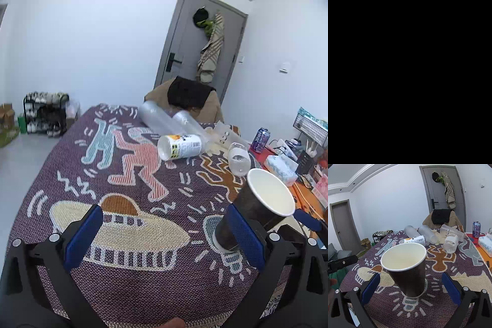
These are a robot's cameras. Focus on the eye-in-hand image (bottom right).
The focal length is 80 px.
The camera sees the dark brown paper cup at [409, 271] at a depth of 0.11 m.
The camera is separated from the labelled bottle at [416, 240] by 0.39 m.
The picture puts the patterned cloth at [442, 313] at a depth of 0.12 m.
